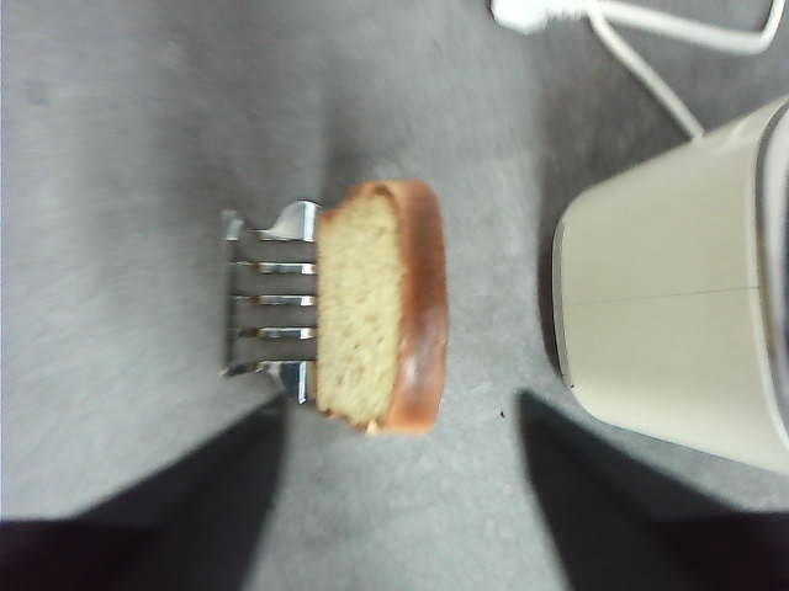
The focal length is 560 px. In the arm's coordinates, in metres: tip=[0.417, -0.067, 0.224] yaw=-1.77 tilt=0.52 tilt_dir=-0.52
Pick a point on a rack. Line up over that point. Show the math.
Rack: at (265, 303)
Where the gripper would land: (362, 394)
Gap right in the picture ≈ -0.046 m
Gap up in the picture ≈ 0.049 m
Picture right, in the arm's axes = (cos(yaw), sin(yaw)) = (cos(-1.77), sin(-1.77)) = (-0.198, -0.980)
Picture up, in the arm's axes = (-sin(yaw), cos(yaw)) = (0.980, -0.198)
Move = gap right × picture right + gap up × picture up = -0.046 × (-0.198, -0.980) + 0.049 × (0.980, -0.198) = (0.057, 0.035) m
Goal = tip + move = (0.417, -0.067) + (0.057, 0.035) = (0.474, -0.032) m
Distance to move = √(0.057² + 0.035²) = 0.067 m
Lined up before moving (within 0.02 m)? 0.067 ≥ 0.02, so no
